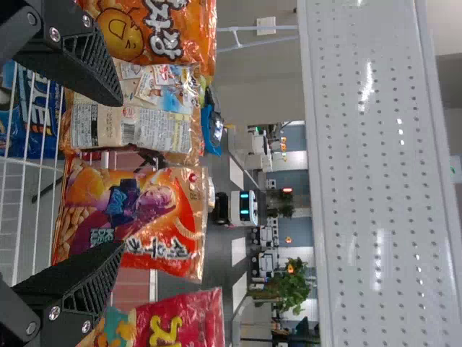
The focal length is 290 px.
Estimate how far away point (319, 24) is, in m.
0.450
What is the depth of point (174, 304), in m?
0.392
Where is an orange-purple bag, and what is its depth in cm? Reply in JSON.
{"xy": [130, 216], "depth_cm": 37.0}
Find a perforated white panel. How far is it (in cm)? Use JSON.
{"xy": [375, 173], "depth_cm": 39.9}
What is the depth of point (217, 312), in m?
0.399
